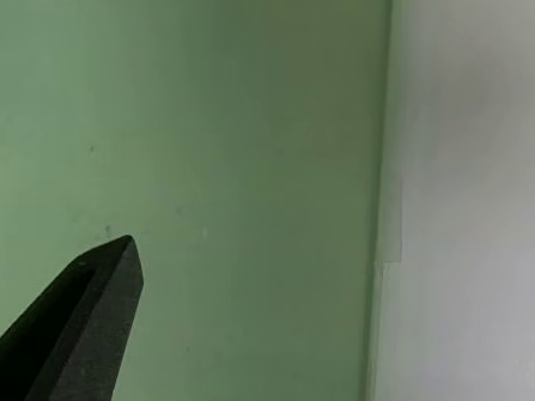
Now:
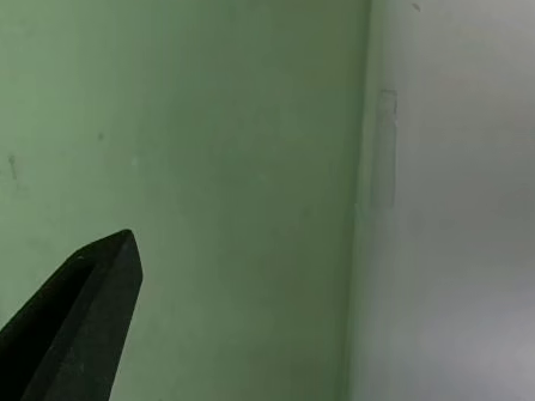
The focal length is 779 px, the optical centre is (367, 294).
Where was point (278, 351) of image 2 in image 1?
[312, 371]
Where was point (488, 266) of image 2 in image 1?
[470, 304]
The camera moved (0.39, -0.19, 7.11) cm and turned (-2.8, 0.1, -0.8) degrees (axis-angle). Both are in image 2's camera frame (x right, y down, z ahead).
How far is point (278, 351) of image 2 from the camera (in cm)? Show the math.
In image 1: (312, 371)
Lens distortion: small
With the camera's turn undone = (312, 371) rotated by (2.8, -0.1, 0.8) degrees = (310, 332)
Shift in x = 310 - 278 = 32 px
Pixels from centre = 310 - 367 = -57 px
Depth = (focal length * move right - pixels from centre * move ahead) / shift = (779 * 0.39 - (-57) * 7.11) / 32 = (303.81 - (-405.27)) / 32 = 709.08 / 32 = 22.2 cm
